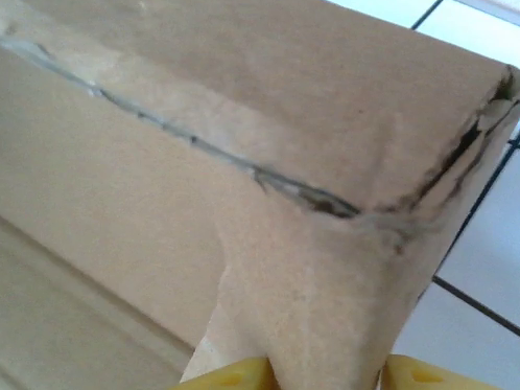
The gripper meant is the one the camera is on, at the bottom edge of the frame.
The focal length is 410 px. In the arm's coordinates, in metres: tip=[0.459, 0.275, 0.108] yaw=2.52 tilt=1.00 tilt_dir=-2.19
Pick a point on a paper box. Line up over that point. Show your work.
Paper box: pixel (297, 129)
Spot straight below the gripper: (326, 379)
Gap right in the image ≈ -0.004 m
Gap up in the image ≈ 0.029 m
Image right, in the arm's axes = (cos(yaw), sin(yaw)) = (cos(2.52), sin(2.52)) = (-0.813, 0.582)
Image up, in the arm's axes = (-sin(yaw), cos(yaw)) = (-0.582, -0.813)
Move = gap right × image right + gap up × image up = -0.004 × (-0.813, 0.582) + 0.029 × (-0.582, -0.813) = (-0.014, -0.026) m
New position = tip + move = (0.459, 0.275) + (-0.014, -0.026) = (0.445, 0.249) m
Distance to move = √((-0.014)² + (-0.026)²) = 0.030 m
Lined up before moving (within 0.02 m)? 0.030 ≥ 0.02, so no
